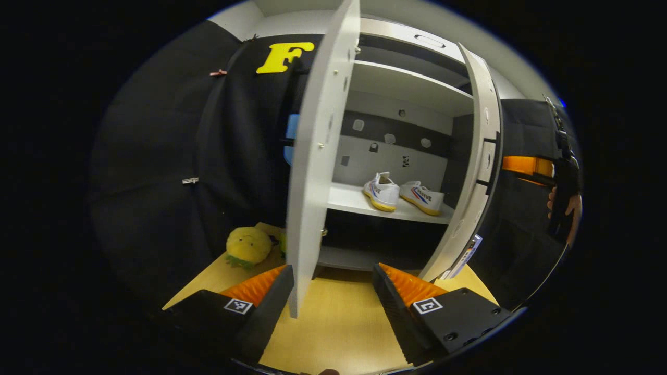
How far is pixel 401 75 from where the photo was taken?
0.353 m

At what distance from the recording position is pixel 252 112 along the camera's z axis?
27.25 inches

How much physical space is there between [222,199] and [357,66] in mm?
965

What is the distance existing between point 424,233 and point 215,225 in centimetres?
113.9

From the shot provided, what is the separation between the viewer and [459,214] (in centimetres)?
25.4

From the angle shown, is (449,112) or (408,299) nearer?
(408,299)

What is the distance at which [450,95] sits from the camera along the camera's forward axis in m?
0.361

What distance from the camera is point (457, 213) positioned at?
25.9 centimetres

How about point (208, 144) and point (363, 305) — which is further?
point (208, 144)

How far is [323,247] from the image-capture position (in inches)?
19.66

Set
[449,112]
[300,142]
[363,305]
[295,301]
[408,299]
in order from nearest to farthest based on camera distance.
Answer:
1. [408,299]
2. [300,142]
3. [295,301]
4. [363,305]
5. [449,112]

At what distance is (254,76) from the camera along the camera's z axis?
0.634 meters

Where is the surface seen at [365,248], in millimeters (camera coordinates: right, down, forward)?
(107, 226, 521)

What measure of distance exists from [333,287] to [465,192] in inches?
19.18

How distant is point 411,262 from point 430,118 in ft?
2.124

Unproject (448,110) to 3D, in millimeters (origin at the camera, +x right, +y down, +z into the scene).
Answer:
(477, -371, 491)

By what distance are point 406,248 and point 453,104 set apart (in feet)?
2.099

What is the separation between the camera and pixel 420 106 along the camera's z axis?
1.824 ft

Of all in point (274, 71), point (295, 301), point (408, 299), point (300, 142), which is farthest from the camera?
point (274, 71)

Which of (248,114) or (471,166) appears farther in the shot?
(248,114)

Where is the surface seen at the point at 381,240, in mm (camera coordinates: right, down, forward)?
(181, 217, 582)

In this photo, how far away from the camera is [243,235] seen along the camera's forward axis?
501 mm

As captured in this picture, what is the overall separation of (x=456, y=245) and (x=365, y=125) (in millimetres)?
567
